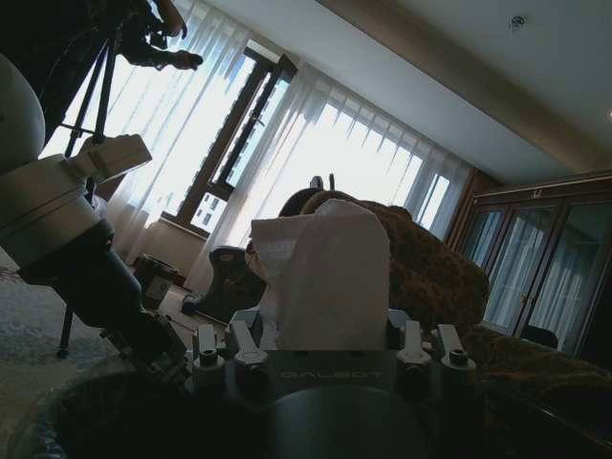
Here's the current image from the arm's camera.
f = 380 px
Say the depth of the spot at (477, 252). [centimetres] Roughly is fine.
~347 cm
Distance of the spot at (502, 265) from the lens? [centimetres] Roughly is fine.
~309 cm
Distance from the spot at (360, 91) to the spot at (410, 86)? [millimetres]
~608 mm
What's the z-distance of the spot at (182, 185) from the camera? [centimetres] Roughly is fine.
~336 cm
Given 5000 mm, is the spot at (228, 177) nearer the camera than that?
yes
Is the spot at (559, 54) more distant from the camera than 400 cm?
no
